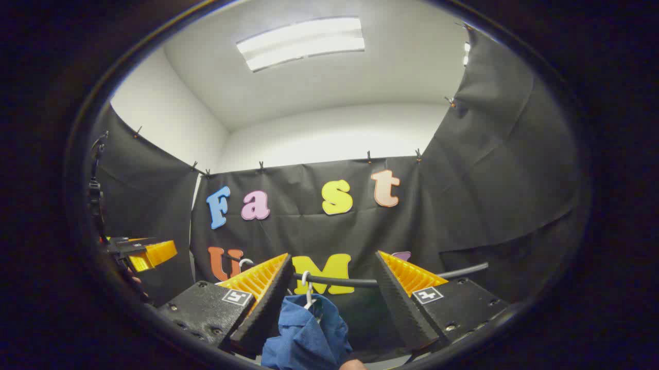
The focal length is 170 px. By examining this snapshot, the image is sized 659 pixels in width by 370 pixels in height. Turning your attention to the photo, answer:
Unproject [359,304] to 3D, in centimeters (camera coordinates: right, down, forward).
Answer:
(16.5, 75.9, 72.1)

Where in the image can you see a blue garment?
(308, 333)

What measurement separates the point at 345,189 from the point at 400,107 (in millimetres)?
2017

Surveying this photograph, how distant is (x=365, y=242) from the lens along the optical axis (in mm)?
868

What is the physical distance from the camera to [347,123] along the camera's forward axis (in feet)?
6.481

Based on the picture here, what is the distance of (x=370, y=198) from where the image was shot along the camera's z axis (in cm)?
98.4

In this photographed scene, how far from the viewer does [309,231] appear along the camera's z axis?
3.066 ft

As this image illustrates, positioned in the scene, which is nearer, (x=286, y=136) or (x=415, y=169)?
(x=415, y=169)

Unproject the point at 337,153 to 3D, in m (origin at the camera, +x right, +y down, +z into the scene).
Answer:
(0.080, -0.441, 1.747)

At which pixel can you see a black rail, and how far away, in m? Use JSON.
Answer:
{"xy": [350, 281], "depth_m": 0.244}

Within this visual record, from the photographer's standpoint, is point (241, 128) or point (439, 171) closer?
point (439, 171)

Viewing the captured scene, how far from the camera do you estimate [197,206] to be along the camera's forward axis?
835 mm

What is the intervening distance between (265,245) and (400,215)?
834mm

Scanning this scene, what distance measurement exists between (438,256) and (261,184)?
4.089 ft

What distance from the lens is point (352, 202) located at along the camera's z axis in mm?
981

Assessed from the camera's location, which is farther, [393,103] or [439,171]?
[393,103]

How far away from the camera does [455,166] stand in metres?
0.666

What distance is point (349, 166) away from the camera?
111.1cm

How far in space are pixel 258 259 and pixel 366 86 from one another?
2.495 m
